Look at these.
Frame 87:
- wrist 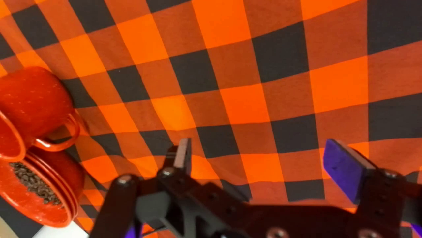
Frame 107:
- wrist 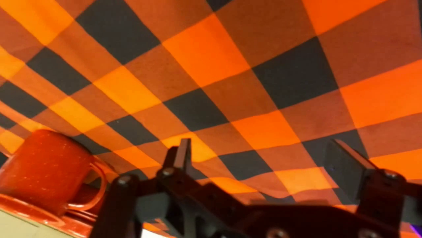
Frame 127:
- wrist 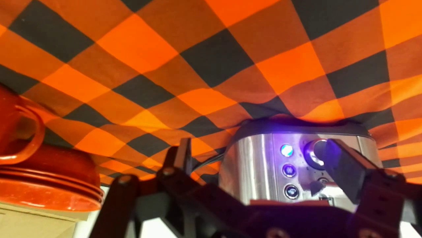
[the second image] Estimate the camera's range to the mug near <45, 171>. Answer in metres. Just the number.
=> 0.259
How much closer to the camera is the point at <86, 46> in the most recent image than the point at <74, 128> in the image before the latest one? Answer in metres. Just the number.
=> 0.084
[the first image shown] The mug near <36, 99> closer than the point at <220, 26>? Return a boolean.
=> False
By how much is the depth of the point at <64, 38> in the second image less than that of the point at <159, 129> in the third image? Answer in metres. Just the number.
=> 0.111
